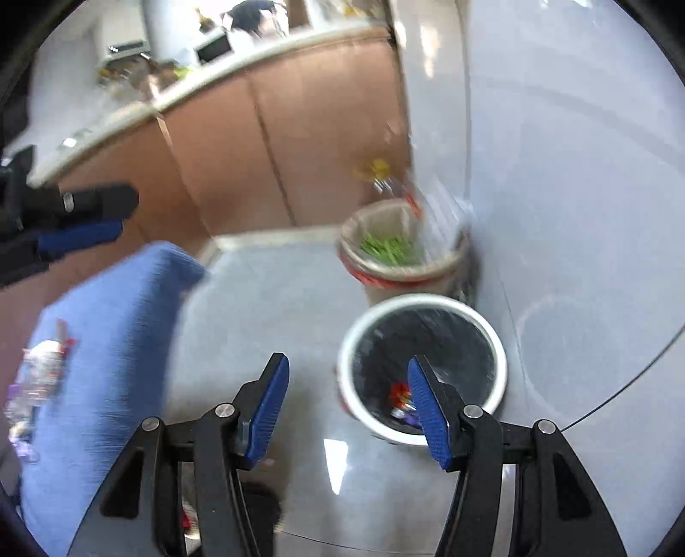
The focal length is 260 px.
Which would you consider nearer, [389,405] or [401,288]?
[389,405]

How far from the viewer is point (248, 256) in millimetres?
1113

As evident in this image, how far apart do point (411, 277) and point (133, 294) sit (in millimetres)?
453

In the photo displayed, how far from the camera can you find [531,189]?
0.800ft

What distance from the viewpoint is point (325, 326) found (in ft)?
2.565

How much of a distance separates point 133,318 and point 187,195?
95.2 cm

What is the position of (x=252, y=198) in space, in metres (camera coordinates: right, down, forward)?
(-0.374, -0.365, 0.942)

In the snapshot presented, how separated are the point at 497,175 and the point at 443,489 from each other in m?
0.615

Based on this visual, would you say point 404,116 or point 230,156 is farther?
point 230,156

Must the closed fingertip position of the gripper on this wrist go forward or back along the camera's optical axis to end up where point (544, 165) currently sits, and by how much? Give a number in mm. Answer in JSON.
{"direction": "forward", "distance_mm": 71}

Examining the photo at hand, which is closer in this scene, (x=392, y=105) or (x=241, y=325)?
(x=392, y=105)

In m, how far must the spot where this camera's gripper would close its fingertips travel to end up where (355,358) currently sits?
0.281

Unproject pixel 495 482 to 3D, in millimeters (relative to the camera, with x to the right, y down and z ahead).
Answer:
(36, 46, 44)

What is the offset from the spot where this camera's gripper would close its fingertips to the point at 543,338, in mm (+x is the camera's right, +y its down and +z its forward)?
(215, 15, 102)

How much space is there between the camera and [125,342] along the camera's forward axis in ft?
0.688

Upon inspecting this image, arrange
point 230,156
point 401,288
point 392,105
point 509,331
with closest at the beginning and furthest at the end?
point 509,331, point 401,288, point 392,105, point 230,156

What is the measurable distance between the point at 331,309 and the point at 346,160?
0.483 metres

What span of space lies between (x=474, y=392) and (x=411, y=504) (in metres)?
0.281

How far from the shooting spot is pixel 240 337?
2.636ft

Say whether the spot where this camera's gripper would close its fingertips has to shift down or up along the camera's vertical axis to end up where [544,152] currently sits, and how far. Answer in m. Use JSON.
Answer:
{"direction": "up", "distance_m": 0.183}

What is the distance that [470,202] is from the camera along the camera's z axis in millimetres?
584

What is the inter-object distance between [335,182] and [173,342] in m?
0.730

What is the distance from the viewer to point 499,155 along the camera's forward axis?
33.5cm

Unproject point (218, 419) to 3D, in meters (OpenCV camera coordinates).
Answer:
(-0.040, 0.040, 0.068)

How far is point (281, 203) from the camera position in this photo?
37.19 inches

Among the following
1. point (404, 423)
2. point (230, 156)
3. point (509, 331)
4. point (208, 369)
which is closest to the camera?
point (509, 331)

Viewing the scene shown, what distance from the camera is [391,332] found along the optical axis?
1.505ft
